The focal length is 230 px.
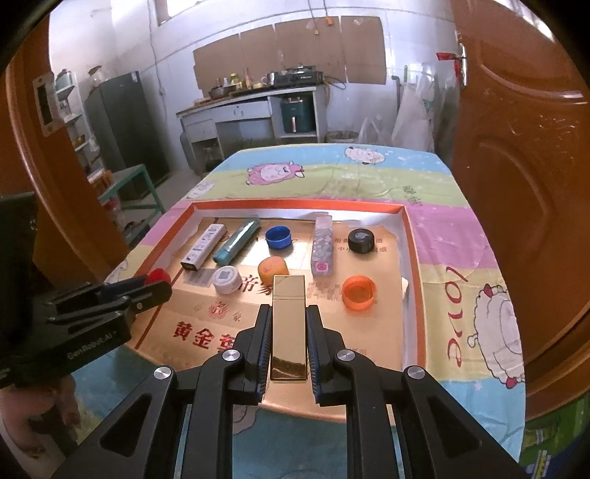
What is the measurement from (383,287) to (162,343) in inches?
8.87

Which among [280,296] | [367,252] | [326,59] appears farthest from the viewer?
[326,59]

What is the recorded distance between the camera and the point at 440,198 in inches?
12.03

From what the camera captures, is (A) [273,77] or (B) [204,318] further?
(A) [273,77]

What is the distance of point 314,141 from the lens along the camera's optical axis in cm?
155.7

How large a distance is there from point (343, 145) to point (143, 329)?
0.53 meters

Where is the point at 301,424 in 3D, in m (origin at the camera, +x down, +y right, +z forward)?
(0.124, 0.007, 0.130)

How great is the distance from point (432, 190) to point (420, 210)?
79 millimetres

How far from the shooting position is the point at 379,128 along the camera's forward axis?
3.515ft

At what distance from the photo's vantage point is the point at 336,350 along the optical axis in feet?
0.27

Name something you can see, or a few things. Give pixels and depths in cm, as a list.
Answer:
- gold lighter [288, 324]: 10.7 cm
- red cap [159, 275]: 18.3 cm

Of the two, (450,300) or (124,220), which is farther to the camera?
(124,220)

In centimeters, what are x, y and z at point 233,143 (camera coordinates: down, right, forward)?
(-96.9, -51.3, 181.4)

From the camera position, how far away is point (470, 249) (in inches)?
8.70

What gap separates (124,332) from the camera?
103mm

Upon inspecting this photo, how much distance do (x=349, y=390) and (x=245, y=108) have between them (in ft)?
5.77

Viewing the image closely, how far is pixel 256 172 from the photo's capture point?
1.466 ft

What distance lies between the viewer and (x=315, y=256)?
216mm
